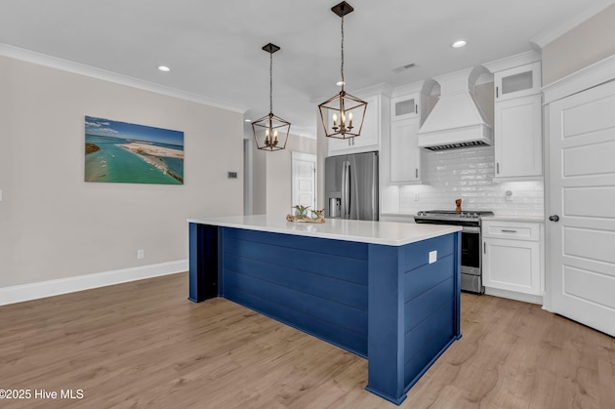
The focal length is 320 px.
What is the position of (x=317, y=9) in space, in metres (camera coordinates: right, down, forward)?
(0.08, -1.61, 2.65)

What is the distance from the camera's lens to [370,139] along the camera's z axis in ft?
15.1

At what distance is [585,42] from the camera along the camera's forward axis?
2.76m

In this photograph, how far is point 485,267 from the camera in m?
3.62

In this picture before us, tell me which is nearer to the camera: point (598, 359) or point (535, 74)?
point (598, 359)

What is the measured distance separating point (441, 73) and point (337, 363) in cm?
360

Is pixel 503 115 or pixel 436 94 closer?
pixel 503 115

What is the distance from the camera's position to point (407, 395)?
1.78 metres

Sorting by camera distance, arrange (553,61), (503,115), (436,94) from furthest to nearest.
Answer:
1. (436,94)
2. (503,115)
3. (553,61)

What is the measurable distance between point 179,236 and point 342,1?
145 inches

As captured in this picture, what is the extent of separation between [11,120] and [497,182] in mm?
5357

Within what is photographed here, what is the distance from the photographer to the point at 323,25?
2902 millimetres

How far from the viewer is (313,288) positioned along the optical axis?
98.3 inches

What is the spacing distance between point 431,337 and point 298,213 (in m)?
1.46

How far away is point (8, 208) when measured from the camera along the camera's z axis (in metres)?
3.35

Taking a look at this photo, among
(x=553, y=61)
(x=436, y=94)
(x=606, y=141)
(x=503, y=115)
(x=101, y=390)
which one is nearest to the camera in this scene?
(x=101, y=390)

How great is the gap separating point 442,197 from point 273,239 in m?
2.77

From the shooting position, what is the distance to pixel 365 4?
2.59m

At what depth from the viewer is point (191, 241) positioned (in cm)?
343

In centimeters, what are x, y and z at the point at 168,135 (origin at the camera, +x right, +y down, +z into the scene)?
(-196, -98, 456)

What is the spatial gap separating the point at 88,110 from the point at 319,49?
2.84m

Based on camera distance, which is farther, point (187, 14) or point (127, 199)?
point (127, 199)

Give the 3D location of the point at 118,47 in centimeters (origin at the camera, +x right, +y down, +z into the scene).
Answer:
(-194, -162, 332)
